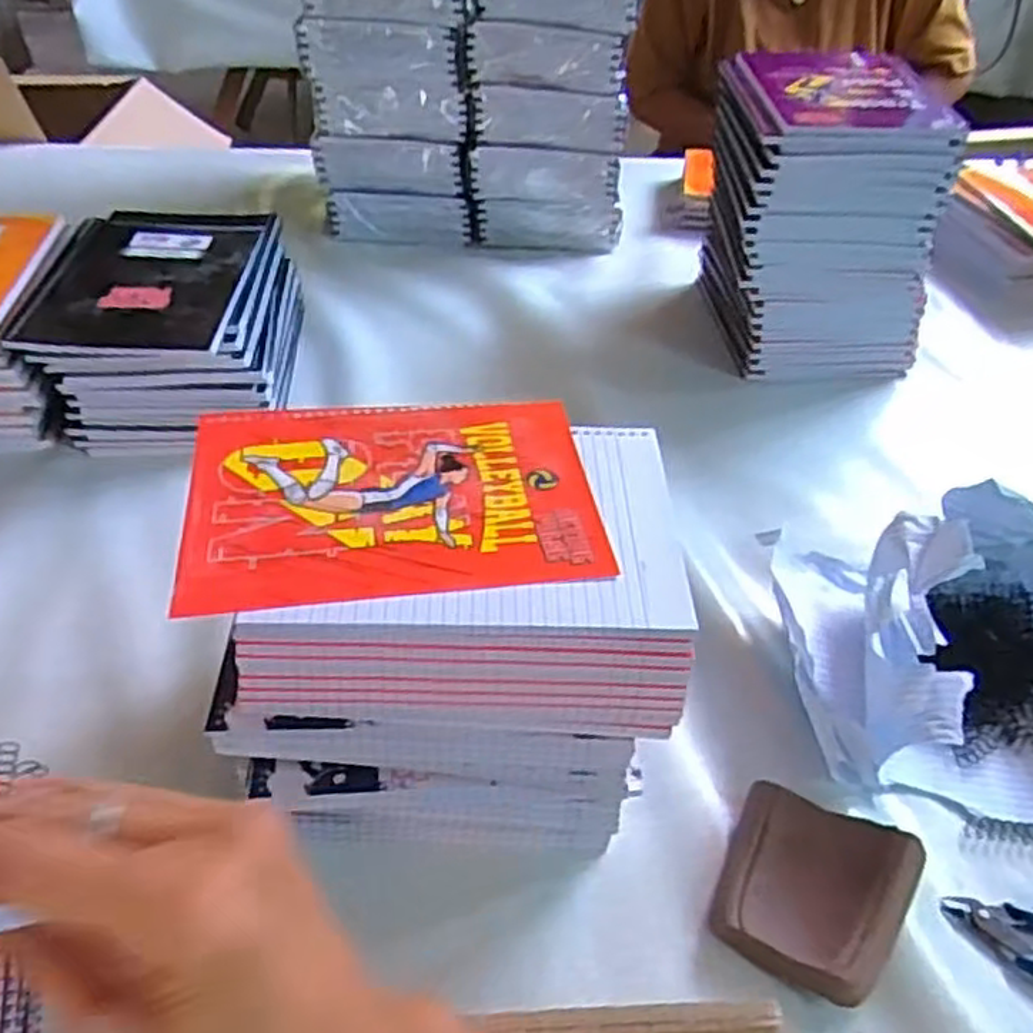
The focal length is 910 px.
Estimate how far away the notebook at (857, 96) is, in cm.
80.5
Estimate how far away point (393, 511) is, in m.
0.447
